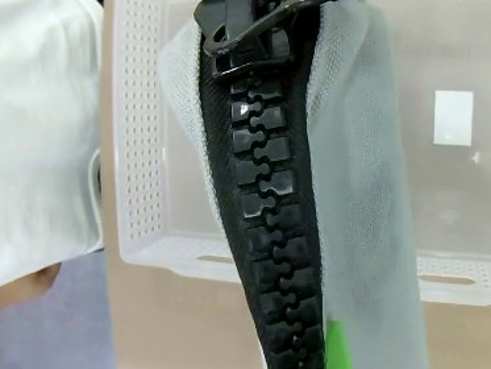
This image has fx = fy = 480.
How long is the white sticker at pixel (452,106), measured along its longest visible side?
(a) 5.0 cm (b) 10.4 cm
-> a
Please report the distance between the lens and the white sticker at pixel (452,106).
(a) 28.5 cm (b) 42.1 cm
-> b
